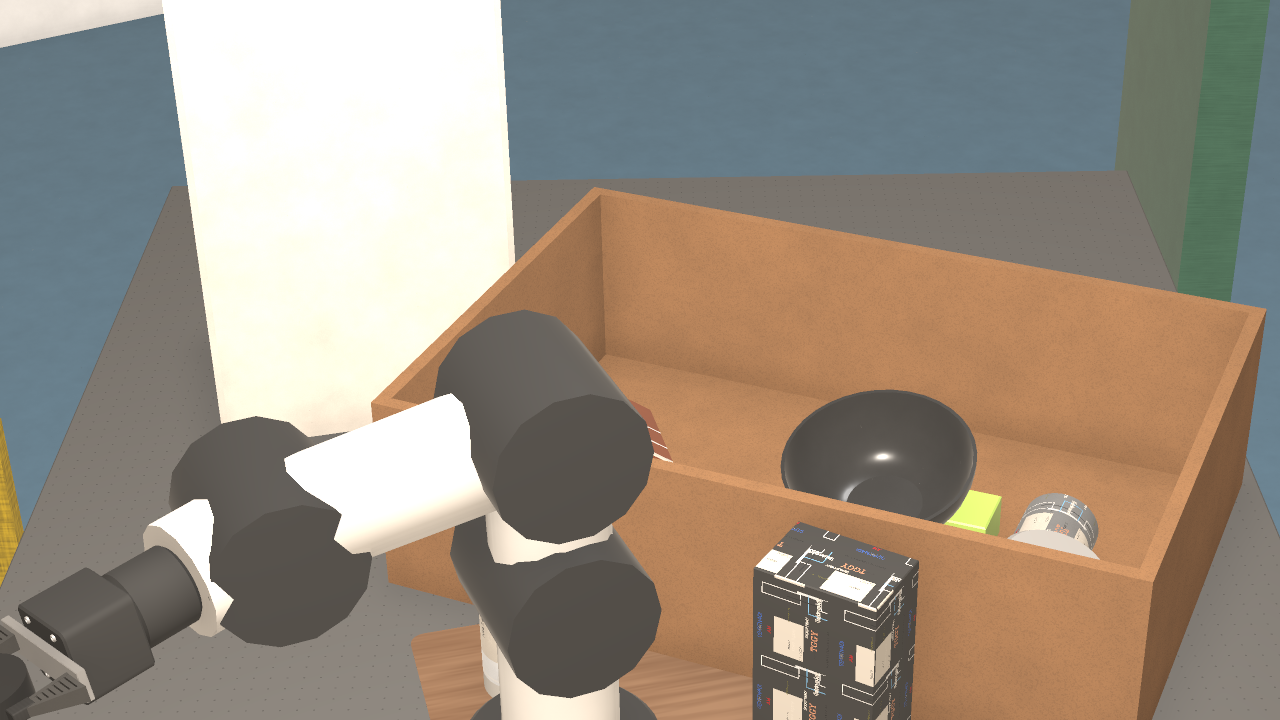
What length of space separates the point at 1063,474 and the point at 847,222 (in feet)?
1.651

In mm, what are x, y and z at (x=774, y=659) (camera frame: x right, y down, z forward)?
(94, 209, 1540)

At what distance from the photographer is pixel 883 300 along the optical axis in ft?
6.282

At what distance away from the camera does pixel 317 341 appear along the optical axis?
1.918 m

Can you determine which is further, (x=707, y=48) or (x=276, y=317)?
(x=707, y=48)

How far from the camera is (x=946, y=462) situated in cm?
178.4

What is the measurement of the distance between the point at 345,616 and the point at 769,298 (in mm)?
640

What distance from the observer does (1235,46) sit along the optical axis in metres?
2.585

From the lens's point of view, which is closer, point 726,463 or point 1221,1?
point 726,463

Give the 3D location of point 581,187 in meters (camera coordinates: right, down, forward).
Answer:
(-0.063, -0.186, 2.383)

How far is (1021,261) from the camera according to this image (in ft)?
7.273

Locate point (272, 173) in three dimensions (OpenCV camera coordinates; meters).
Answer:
(-0.304, -0.155, 1.830)

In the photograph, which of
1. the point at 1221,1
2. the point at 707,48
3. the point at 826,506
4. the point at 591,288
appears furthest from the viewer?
the point at 707,48

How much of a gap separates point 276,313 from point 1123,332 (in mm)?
716

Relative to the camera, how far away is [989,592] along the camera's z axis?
60.21 inches

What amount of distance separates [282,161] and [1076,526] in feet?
2.324

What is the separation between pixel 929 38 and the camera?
15.567ft

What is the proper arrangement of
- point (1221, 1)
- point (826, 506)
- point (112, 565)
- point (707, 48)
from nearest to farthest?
point (826, 506)
point (112, 565)
point (1221, 1)
point (707, 48)

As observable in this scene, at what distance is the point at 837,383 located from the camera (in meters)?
1.977

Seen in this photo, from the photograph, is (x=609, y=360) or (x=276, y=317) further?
(x=609, y=360)

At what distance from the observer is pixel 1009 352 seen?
1887mm

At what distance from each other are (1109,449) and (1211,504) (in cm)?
20.7

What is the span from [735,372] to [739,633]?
421 millimetres
